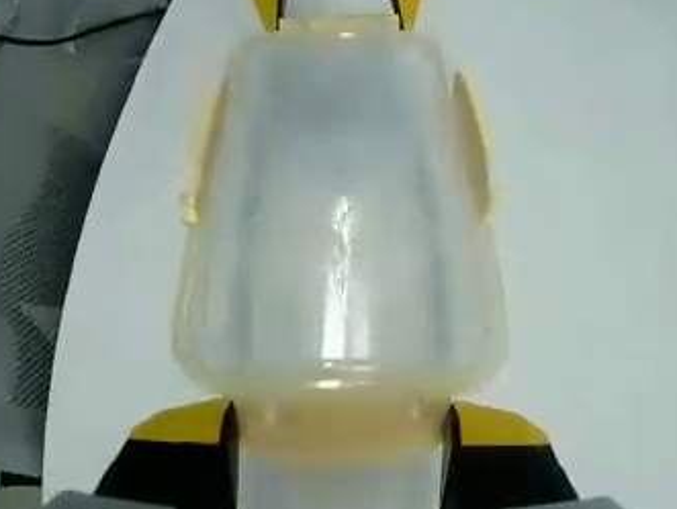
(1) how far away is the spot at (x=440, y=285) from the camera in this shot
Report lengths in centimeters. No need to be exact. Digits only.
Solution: 19
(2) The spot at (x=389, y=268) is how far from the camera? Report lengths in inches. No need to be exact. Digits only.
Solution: 8
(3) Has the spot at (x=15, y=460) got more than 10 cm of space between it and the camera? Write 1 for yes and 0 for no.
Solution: 1
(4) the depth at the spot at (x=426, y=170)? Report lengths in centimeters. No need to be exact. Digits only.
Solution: 21
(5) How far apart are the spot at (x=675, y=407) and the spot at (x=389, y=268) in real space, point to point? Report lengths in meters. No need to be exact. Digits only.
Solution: 0.20
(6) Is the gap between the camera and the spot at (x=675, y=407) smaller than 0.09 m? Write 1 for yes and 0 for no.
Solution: 0
